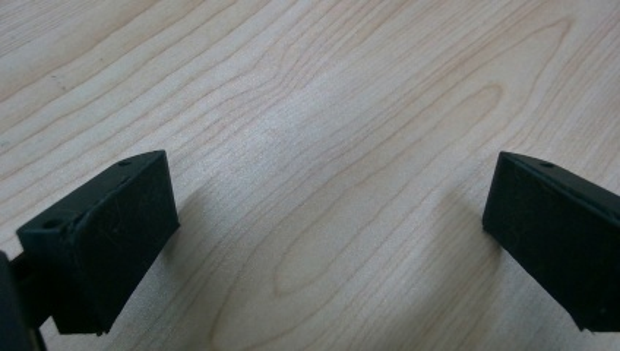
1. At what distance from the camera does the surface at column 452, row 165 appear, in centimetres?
The surface at column 452, row 165 is at a depth of 10.3cm.
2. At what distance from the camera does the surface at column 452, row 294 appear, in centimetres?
The surface at column 452, row 294 is at a depth of 8.8cm.
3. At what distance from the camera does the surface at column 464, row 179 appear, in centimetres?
The surface at column 464, row 179 is at a depth of 10.1cm.
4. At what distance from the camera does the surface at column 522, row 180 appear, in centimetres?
The surface at column 522, row 180 is at a depth of 7.1cm.
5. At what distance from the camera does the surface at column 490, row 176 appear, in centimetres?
The surface at column 490, row 176 is at a depth of 10.2cm.
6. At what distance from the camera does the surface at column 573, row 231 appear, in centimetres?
The surface at column 573, row 231 is at a depth of 6.0cm.
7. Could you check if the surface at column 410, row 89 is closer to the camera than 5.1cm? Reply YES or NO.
NO
